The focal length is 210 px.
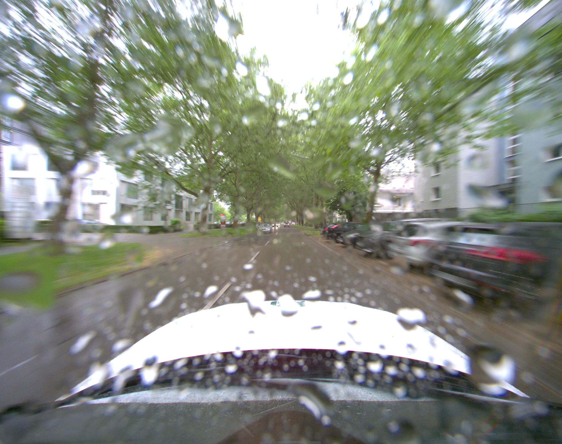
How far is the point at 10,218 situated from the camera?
12.8 m

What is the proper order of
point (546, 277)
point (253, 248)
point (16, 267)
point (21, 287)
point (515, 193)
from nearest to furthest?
point (546, 277) → point (21, 287) → point (16, 267) → point (253, 248) → point (515, 193)

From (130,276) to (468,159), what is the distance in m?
27.1

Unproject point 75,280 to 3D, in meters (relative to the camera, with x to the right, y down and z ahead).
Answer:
(-5.78, 1.62, 5.80)

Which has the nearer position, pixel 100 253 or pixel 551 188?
pixel 100 253

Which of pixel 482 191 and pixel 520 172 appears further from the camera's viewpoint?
pixel 482 191

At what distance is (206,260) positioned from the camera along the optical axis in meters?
8.96

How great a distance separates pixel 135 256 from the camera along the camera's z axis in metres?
9.03

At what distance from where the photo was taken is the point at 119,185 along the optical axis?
99.7 ft

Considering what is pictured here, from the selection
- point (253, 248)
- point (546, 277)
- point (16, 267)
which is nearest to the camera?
point (546, 277)

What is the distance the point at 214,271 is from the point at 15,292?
167 inches

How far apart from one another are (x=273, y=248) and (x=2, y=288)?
937 cm

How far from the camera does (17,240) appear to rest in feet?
39.5

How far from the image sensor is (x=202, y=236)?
20778mm

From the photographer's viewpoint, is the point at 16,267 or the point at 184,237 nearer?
the point at 16,267

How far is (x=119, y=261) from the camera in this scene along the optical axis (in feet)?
26.5

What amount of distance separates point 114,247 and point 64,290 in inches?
283

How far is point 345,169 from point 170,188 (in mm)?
23796

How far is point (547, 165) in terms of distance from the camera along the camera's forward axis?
1451cm

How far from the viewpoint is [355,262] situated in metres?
7.62

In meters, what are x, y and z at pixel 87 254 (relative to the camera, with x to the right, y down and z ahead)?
(-8.07, 1.35, 8.59)

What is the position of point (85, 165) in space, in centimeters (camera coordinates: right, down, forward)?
(-875, -238, 920)

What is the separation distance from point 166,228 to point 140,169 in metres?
16.8
